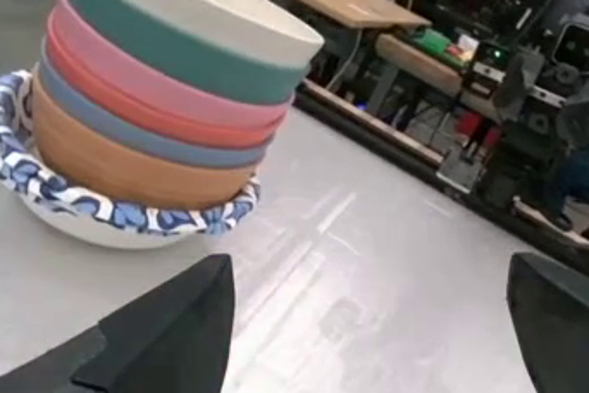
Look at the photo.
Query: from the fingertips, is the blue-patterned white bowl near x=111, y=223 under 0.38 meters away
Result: yes
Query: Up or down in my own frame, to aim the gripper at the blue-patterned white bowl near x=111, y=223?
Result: down
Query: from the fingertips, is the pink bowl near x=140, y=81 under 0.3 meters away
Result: yes
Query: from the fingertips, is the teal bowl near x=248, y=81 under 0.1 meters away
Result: no
